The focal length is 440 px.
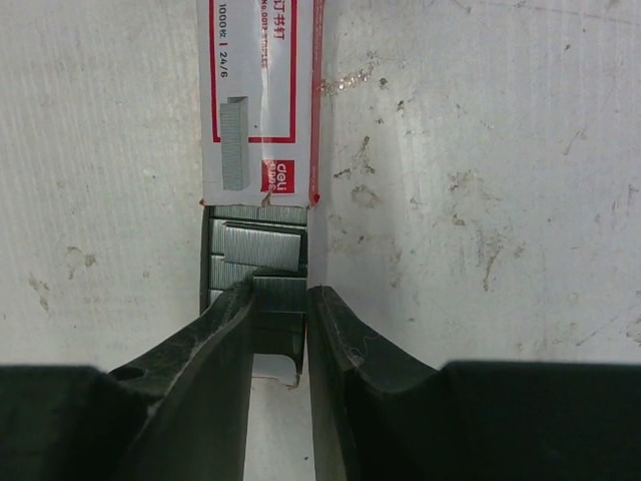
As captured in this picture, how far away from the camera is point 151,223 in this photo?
157mm

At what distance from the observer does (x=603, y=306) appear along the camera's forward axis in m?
0.154

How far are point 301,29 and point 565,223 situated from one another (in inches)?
4.17

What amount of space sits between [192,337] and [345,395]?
0.043 metres

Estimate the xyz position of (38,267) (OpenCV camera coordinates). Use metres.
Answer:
(-0.111, 0.010, 0.163)

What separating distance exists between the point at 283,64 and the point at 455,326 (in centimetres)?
10.6

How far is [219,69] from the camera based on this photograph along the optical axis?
12.9cm

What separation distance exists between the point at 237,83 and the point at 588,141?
4.44 inches

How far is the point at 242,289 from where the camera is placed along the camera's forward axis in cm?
13.1

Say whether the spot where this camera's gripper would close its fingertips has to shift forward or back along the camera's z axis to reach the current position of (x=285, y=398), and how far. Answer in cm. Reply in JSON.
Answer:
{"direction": "forward", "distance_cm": 1.9}

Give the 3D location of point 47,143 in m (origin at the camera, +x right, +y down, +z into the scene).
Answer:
(-0.101, -0.036, 0.154)

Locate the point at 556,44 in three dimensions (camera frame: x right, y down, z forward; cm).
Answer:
(7.3, -6.1, 14.0)

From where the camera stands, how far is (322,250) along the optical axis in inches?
6.13

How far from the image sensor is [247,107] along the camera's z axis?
0.131 m

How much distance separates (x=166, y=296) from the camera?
0.532 feet

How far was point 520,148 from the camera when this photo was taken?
14.6 cm

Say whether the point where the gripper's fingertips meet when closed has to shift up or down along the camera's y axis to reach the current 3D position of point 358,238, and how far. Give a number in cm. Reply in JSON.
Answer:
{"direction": "up", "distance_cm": 1.9}

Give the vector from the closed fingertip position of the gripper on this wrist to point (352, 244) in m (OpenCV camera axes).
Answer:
(0.025, -0.017, 0.006)

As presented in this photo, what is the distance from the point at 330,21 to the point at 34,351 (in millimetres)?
170

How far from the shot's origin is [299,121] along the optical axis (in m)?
0.132

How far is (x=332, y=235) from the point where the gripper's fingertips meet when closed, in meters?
0.027

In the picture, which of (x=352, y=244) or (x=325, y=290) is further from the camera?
(x=352, y=244)

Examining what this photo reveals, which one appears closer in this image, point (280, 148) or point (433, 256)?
point (280, 148)

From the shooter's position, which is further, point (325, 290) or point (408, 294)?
point (408, 294)

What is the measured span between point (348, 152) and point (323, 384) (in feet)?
0.272
